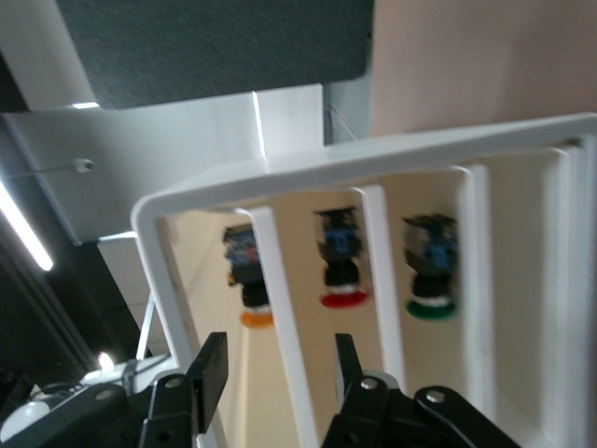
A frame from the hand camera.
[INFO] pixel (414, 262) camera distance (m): 0.279
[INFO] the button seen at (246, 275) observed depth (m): 0.266
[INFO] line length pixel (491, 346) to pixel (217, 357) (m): 0.200
